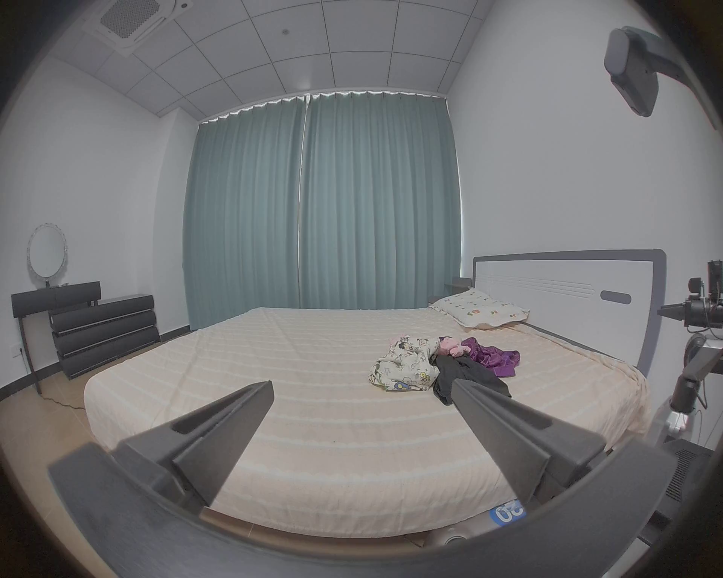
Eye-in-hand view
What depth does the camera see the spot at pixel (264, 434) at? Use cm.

34.2 cm

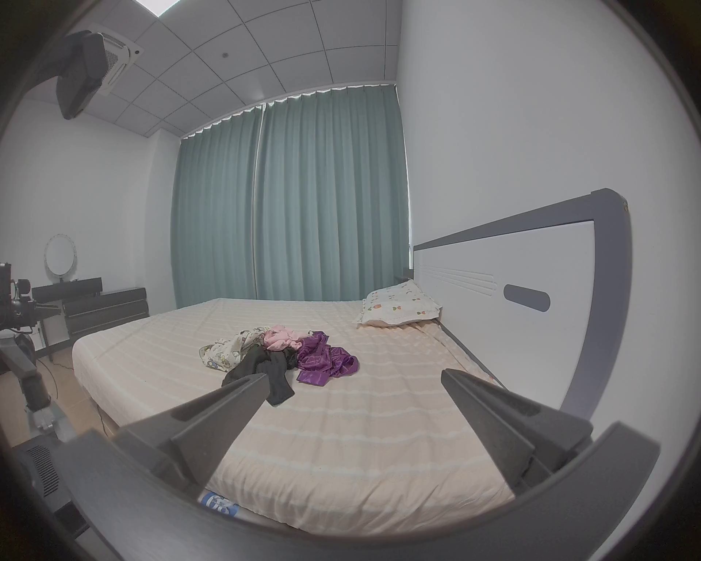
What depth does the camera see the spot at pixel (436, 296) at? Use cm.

96.2 cm

